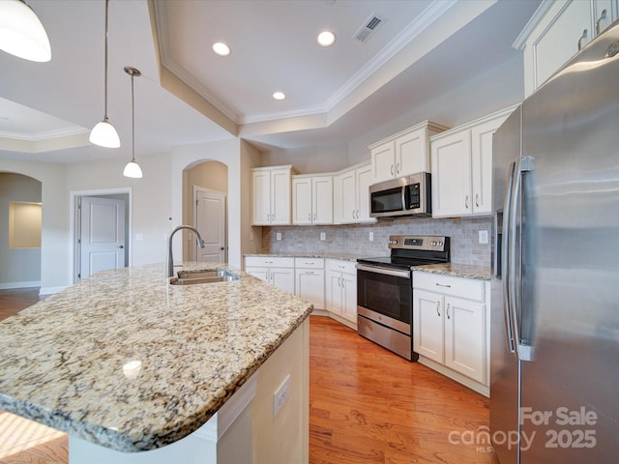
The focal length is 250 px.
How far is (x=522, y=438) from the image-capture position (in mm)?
1027

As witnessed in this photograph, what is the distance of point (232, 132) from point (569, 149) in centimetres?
369

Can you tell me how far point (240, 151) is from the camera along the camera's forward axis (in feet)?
12.6

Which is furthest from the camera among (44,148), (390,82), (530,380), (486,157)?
(44,148)

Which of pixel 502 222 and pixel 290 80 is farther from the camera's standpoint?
pixel 290 80

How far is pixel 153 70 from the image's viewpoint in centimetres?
225

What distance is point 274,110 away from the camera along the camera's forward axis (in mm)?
3541

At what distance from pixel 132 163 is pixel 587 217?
10.4 feet

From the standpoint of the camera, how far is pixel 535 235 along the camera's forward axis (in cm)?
94

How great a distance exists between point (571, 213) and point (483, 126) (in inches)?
64.1

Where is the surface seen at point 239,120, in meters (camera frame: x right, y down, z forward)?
(-1.05, -1.67, 3.74)

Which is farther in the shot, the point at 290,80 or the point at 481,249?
the point at 290,80

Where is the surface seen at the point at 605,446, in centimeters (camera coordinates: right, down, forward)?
(78, 56, 66)

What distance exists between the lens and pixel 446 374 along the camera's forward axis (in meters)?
2.15

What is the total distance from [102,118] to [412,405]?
4558 millimetres

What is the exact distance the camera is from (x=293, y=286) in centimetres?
374

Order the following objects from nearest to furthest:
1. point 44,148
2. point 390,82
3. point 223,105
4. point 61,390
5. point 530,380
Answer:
point 61,390 → point 530,380 → point 390,82 → point 223,105 → point 44,148

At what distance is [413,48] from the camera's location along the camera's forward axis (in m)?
2.16

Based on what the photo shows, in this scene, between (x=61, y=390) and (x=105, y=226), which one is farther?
(x=105, y=226)

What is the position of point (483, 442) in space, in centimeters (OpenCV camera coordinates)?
(103, 125, 149)

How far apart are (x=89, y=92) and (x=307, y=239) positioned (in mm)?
3221

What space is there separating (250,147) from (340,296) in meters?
2.75

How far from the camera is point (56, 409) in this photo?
407 mm
